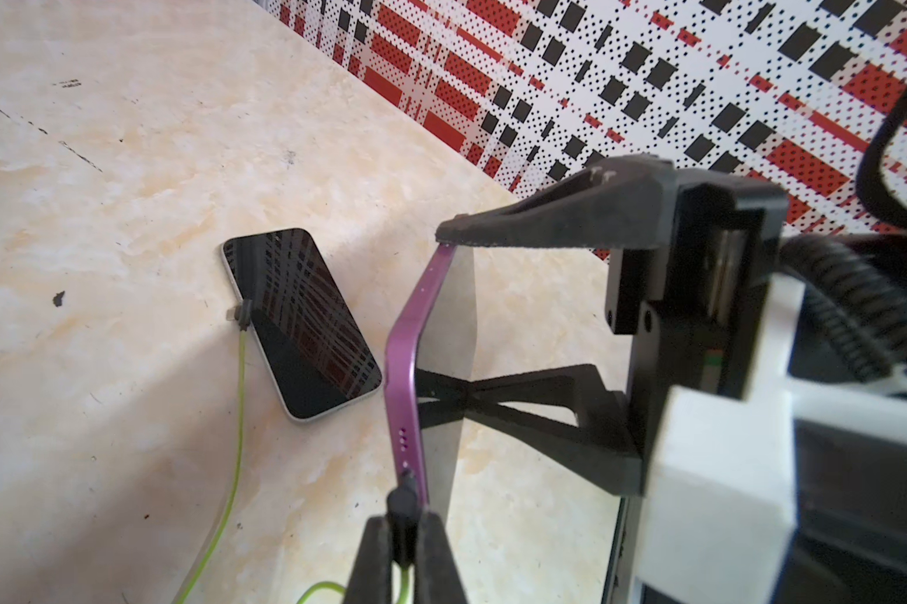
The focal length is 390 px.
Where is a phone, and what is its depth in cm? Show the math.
Position in the image: (322, 365)
Edge pixels: (268, 232), (339, 408)
Apparent span = √((339 - 268)² + (408 - 232)²) = 190 px
Actual span ≈ 14.5 cm
Depth = focal length × actual span / apparent span = 390 × 14.5 / 190 = 29.8 cm
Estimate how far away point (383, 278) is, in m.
0.344
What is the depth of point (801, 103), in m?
0.372
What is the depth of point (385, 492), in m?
0.244
